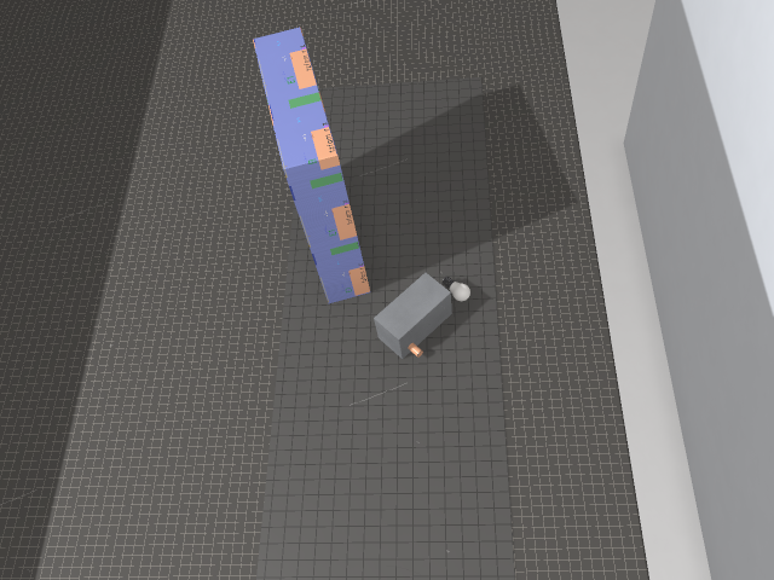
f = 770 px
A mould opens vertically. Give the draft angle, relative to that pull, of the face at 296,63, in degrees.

about 90°

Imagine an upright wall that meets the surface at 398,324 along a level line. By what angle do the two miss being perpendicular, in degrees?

about 0°

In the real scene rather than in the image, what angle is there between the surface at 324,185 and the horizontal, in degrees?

about 90°

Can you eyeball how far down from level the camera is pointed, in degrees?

about 58°

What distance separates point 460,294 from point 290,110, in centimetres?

about 28.3 cm

